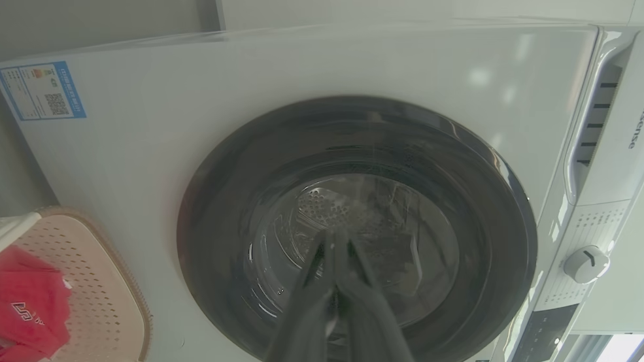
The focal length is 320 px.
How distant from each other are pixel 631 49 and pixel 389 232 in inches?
13.52

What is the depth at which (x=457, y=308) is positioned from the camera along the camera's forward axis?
0.448 m

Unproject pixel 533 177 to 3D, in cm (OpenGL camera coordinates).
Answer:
(25.9, 0.5, -38.1)

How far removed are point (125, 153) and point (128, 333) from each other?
0.304m

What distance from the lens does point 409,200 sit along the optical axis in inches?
16.91

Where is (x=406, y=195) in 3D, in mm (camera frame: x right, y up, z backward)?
(114, -20, -425)

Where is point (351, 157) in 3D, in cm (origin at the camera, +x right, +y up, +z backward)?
(3.6, 2.8, -39.0)

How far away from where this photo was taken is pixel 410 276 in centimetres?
49.4

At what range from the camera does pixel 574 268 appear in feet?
1.413

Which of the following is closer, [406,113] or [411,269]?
[406,113]

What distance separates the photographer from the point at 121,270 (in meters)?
0.495

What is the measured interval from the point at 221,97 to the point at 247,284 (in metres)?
0.276

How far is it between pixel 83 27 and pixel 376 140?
0.611 metres

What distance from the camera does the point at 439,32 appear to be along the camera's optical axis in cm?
33.4

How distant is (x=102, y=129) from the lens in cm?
45.0

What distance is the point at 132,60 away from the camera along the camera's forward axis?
1.319 feet

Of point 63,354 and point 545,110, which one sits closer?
point 545,110

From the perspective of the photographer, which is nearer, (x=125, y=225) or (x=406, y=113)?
(x=406, y=113)

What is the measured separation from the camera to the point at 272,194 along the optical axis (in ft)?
1.432

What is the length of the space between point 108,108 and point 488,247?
51.3cm

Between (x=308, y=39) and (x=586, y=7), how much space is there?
92.6 centimetres
